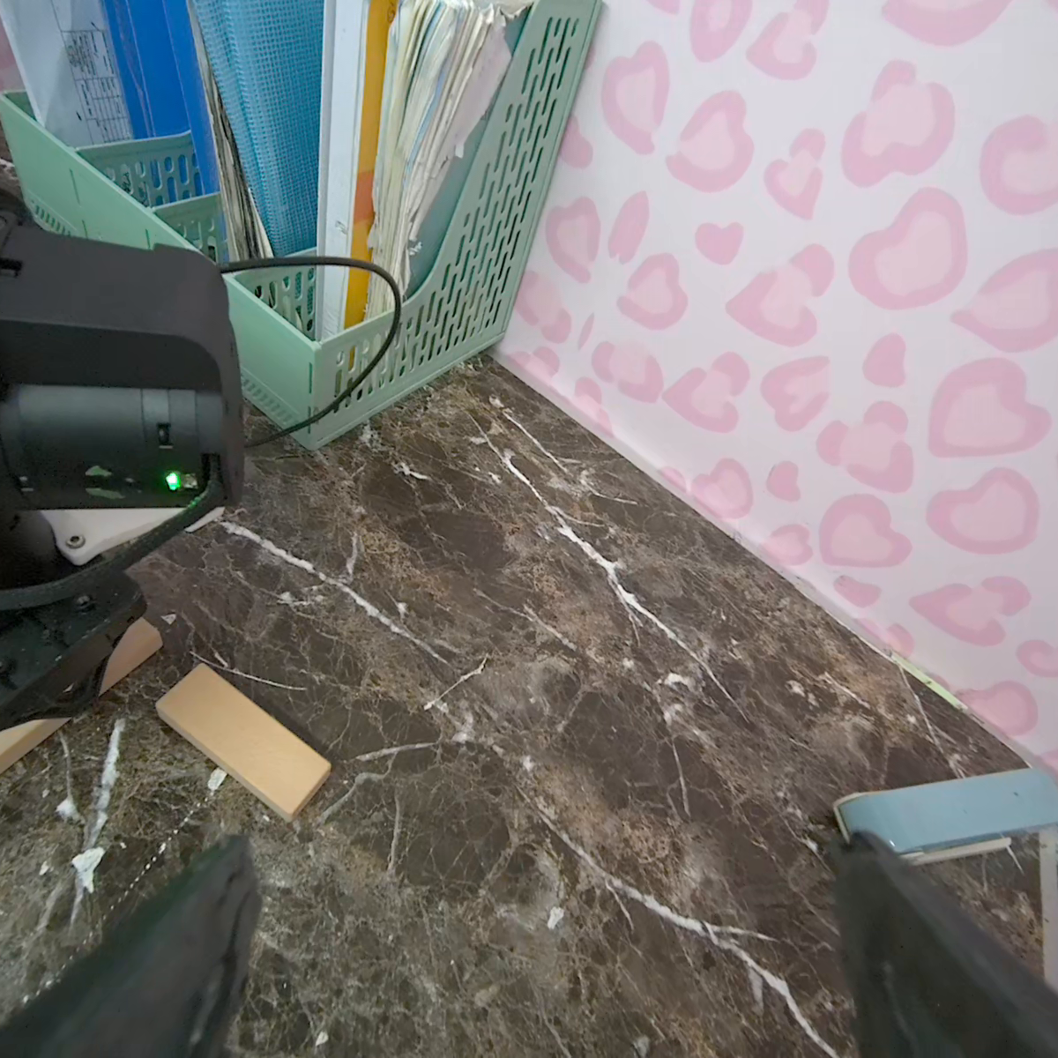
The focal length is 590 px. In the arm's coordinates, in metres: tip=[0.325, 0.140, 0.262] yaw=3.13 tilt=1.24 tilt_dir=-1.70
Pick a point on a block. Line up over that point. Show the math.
Block: pixel (207, 711)
Going straight down, the gripper lands at: (368, 1038)
Gap right in the picture ≈ -0.110 m
Gap up in the picture ≈ 0.119 m
Picture right, in the arm's axes = (cos(yaw), sin(yaw)) = (cos(3.13), sin(3.13)) = (-1.000, 0.012)
Picture up, in the arm's axes = (-sin(yaw), cos(yaw)) = (-0.012, -1.000)
Move = gap right × picture right + gap up × picture up = -0.110 × (-1.000, 0.012) + 0.119 × (-0.012, -1.000) = (0.109, -0.120) m
Target = tip + move = (0.325, 0.140) + (0.109, -0.120) = (0.434, 0.020) m
Length of the move = √(0.109² + (-0.120)²) = 0.162 m
Lined up to begin with (within 0.02 m)? 0.162 ≥ 0.02, so no
